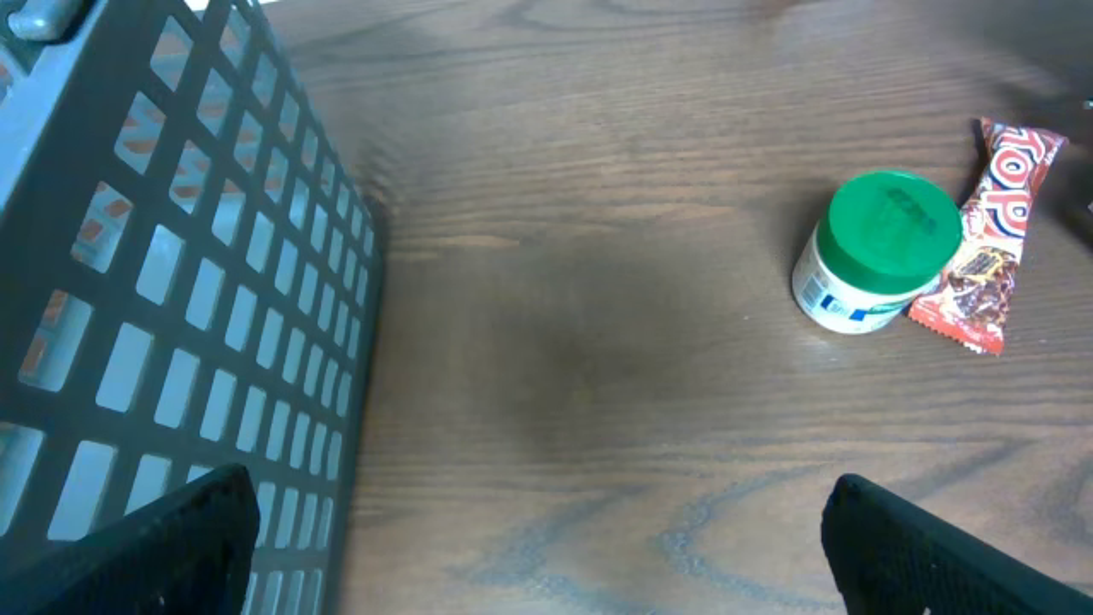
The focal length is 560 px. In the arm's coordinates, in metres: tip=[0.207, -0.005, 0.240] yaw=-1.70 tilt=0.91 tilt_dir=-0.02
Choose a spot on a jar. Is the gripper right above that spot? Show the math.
Jar: pixel (882, 246)
Going straight down, the gripper lands at: (606, 554)
Error right in the picture: about 0.151 m
Error up in the picture: about 0.144 m
Picture right, in the arm's axes = (cos(yaw), sin(yaw)) = (cos(-1.70), sin(-1.70)) = (-0.129, -0.992)
Picture up, in the arm's axes = (-sin(yaw), cos(yaw)) = (0.992, -0.129)
Move = error right * picture right + error up * picture up = 0.151 * (-0.129, -0.992) + 0.144 * (0.992, -0.129) = (0.123, -0.168) m
New position = tip + move = (0.207, -0.005) + (0.123, -0.168) = (0.330, -0.173) m
Length of the move = sqrt(0.123^2 + (-0.168)^2) = 0.208 m
Lined up (within 0.02 m)? 0.208 >= 0.02, so no
